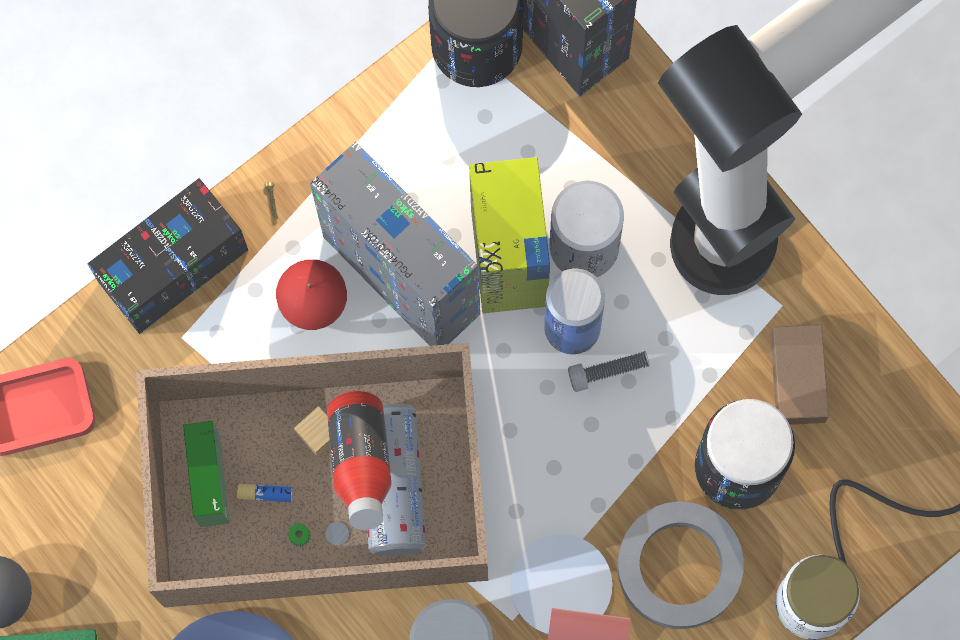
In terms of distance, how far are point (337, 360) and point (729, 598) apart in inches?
16.54

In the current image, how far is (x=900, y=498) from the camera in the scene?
2.751 meters

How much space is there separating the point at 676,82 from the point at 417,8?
145.6 cm

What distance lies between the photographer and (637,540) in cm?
272.0

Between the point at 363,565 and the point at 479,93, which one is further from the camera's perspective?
the point at 479,93

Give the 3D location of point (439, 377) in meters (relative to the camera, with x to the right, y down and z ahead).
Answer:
(-0.038, 0.054, 2.770)

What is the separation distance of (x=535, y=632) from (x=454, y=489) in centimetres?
15.2

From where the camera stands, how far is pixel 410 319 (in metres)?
2.753

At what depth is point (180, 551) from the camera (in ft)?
8.998

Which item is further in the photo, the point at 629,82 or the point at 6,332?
the point at 6,332

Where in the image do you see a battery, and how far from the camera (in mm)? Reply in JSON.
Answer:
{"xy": [264, 492], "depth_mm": 2739}

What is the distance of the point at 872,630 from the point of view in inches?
137.20

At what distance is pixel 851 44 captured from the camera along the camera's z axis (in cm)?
227.9

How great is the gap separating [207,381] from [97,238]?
0.933m

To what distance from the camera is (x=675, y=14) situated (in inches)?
143.65

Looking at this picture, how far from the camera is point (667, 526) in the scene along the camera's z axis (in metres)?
2.736

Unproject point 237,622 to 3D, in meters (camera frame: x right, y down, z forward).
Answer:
(-0.222, 0.277, 2.718)

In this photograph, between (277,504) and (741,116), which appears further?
(277,504)
